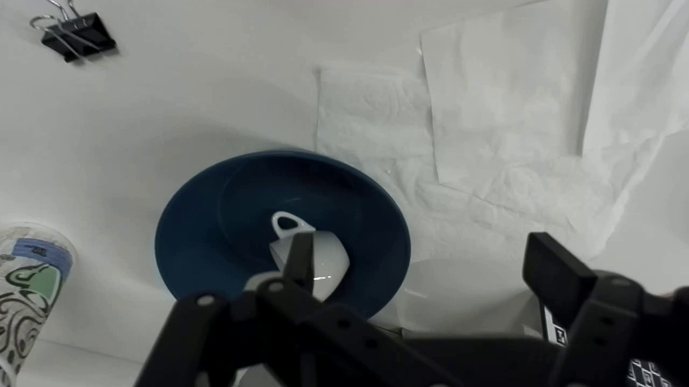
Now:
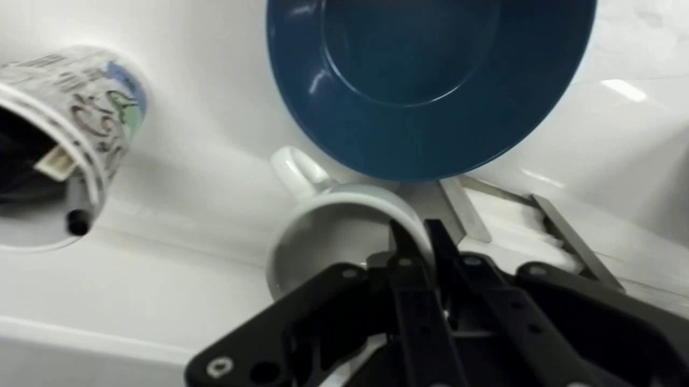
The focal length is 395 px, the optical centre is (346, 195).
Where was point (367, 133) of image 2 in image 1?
hidden
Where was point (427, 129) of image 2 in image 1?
hidden
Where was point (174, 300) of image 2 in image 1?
out of view
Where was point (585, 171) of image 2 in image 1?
[442, 317]
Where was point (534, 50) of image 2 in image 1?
[378, 256]
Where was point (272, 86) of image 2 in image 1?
hidden
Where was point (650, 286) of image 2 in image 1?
out of view
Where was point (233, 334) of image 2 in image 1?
on the gripper
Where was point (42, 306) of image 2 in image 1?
out of view
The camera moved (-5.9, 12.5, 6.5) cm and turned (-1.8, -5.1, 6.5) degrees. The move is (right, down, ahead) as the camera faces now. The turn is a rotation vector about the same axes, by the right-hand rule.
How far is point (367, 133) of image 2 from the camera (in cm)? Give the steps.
Match in image 1: hidden, so can't triangulate
Estimated depth: about 27.3 cm
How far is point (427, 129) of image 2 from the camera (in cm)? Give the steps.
Match in image 1: hidden, so can't triangulate
Estimated depth: about 28.6 cm
